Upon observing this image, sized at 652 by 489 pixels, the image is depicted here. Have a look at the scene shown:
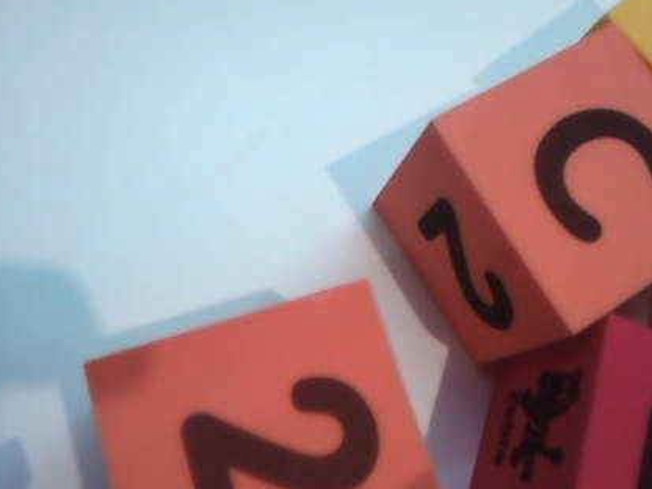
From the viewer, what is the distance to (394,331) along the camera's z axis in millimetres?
178

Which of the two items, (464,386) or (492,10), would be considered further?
(492,10)

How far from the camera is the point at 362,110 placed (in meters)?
0.193

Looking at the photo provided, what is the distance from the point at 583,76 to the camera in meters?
0.148

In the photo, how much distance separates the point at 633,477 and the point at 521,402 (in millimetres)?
34

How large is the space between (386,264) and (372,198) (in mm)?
18

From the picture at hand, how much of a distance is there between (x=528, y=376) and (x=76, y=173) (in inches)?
4.62

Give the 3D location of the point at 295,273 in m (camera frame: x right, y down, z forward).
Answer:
(-0.008, 0.007, 0.178)

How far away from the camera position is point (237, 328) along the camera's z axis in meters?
0.121

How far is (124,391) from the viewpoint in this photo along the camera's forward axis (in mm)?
116

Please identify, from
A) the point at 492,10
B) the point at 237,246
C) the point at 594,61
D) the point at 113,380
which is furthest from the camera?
the point at 492,10

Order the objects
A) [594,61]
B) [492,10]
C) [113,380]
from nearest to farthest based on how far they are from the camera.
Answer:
[113,380]
[594,61]
[492,10]

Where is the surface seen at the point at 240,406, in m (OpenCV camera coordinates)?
(-0.014, 0.027, 0.118)

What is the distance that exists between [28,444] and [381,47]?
0.134 meters

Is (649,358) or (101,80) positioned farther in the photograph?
(101,80)

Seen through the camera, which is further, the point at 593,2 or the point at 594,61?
the point at 593,2

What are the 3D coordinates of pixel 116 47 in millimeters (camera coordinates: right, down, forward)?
(-54, -51, 186)

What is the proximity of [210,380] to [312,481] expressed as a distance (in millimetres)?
24

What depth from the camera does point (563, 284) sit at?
134mm

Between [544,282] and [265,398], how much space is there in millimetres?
56

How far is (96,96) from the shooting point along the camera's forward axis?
18.1 cm

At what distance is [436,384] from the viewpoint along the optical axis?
6.94 inches

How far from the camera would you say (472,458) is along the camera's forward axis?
173 millimetres
